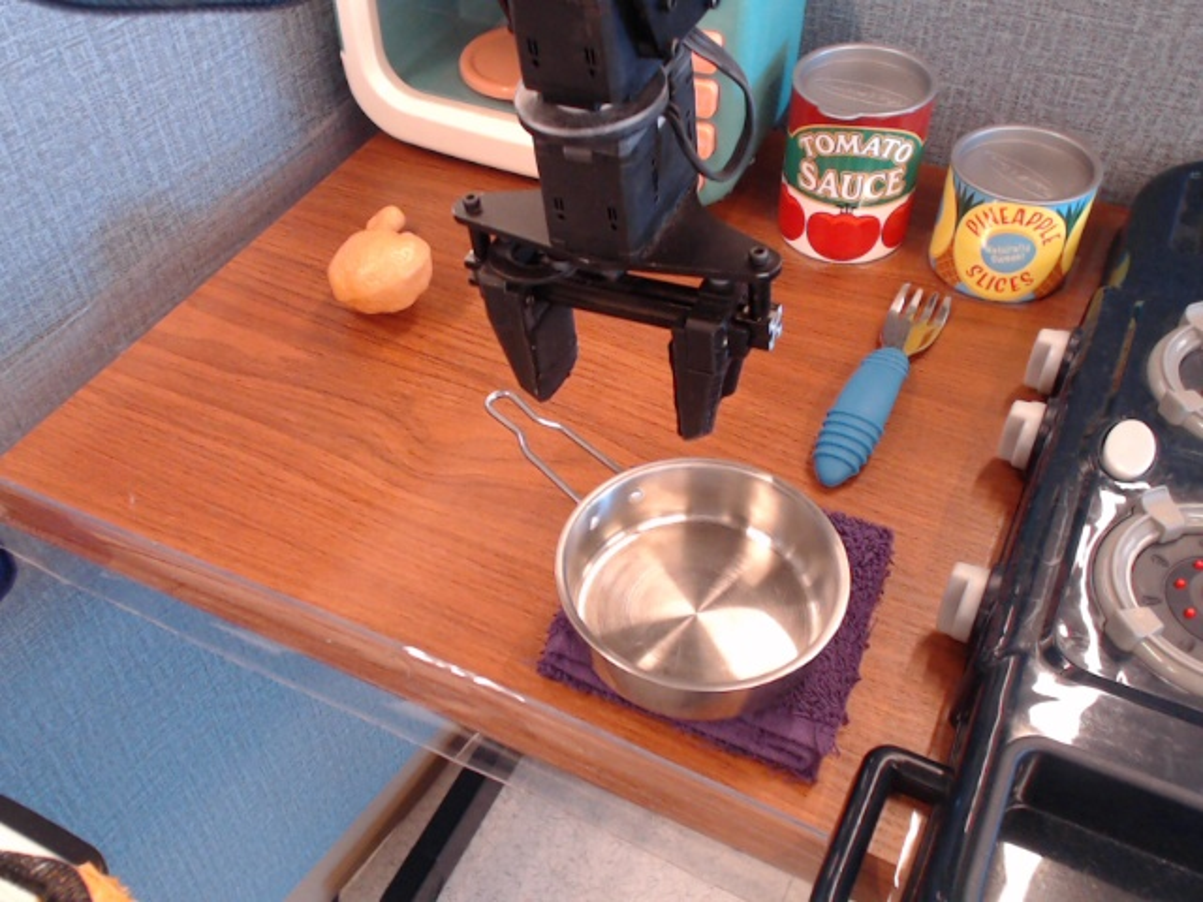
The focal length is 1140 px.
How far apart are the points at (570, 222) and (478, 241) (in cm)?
4.5
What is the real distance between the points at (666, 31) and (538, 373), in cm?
12.4
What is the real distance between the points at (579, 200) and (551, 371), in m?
0.079
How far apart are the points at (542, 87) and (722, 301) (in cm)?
7.6
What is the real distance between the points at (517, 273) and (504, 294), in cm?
0.8
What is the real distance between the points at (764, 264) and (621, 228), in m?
0.039
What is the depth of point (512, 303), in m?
0.342
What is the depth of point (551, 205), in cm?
31.1
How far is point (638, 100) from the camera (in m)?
0.283
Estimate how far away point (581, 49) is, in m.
0.271
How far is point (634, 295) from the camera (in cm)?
33.1
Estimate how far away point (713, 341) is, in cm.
31.6
